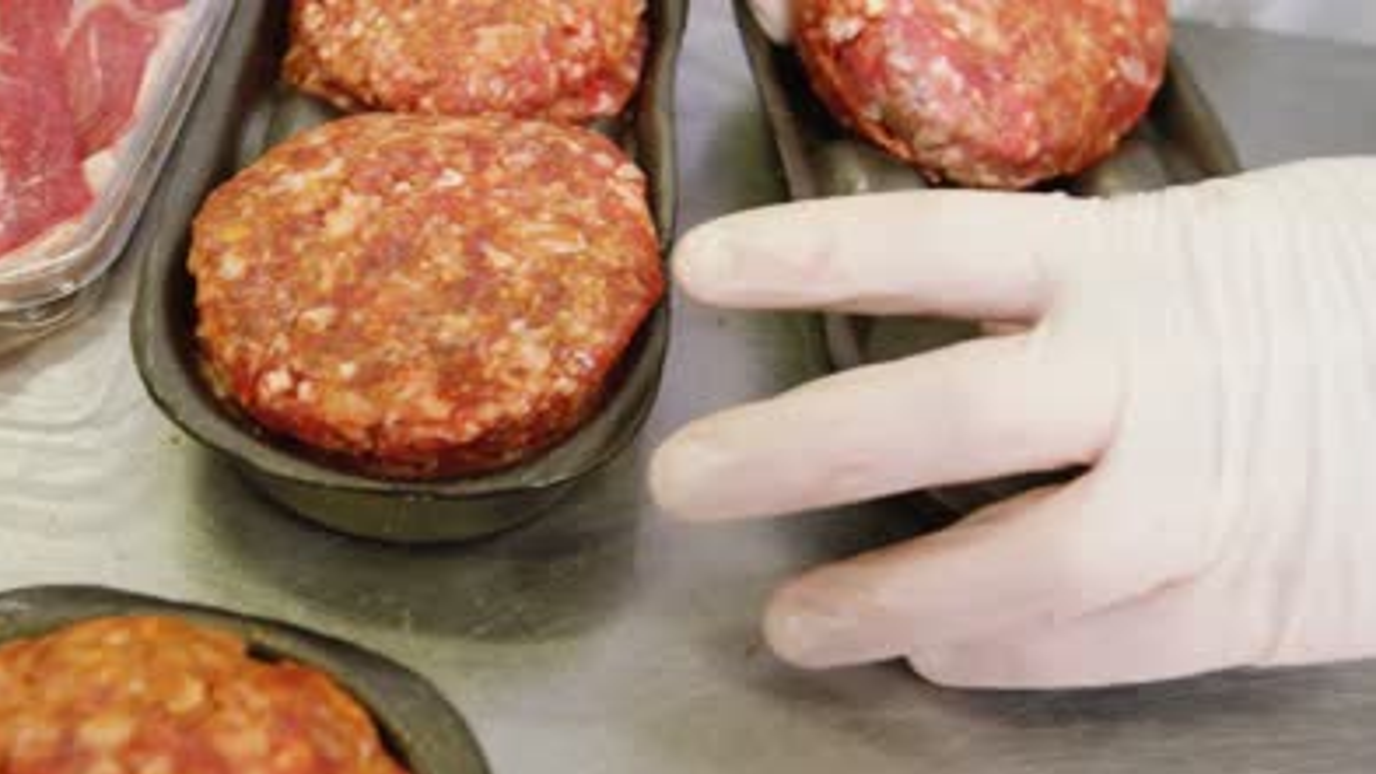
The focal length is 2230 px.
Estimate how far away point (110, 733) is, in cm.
40.7
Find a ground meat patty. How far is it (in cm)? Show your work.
Location: (425, 288)
Opposite edges: (201, 316), (656, 260)
Span in the image = √((656 - 201)² + (316 - 260)²) = 458 px
Actual span ≈ 10.3 cm
Distance = focal length · actual span / span in the image = 2230 · 10.3 / 458 = 50.2 cm
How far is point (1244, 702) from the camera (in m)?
0.500
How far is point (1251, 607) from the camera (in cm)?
47.2
